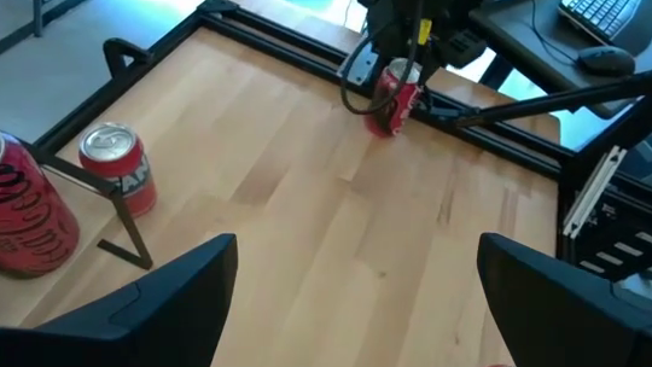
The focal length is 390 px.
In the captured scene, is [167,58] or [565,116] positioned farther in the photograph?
[565,116]

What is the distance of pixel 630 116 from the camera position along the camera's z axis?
56.6 cm

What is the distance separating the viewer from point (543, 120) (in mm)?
772

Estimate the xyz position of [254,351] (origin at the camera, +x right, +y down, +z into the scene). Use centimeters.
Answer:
(-8.1, 19.0, 43.8)

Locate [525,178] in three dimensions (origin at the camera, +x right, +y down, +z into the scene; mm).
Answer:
(345, -9, 680)

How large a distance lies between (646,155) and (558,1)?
556 millimetres

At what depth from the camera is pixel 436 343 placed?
48.5 cm

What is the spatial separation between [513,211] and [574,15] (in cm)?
51.8

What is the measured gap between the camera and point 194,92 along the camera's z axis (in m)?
0.64

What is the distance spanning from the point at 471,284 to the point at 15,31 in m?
2.21

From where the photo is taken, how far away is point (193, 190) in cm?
53.5

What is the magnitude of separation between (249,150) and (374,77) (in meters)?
0.27

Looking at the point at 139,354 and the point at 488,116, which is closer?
the point at 139,354

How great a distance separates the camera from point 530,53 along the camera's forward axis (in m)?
0.79

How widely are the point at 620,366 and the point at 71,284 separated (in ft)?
1.68

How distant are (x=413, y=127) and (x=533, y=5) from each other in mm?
480

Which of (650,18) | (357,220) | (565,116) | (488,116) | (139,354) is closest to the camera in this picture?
(139,354)

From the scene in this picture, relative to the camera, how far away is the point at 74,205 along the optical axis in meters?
0.33

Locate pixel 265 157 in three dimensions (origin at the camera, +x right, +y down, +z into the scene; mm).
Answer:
(-93, -39, 592)

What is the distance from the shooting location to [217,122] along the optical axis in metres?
0.61

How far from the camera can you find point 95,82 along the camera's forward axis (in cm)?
168.6

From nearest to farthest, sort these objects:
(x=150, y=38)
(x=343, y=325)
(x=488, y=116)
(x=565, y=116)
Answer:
1. (x=343, y=325)
2. (x=488, y=116)
3. (x=565, y=116)
4. (x=150, y=38)

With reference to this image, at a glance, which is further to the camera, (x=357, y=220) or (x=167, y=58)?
(x=167, y=58)
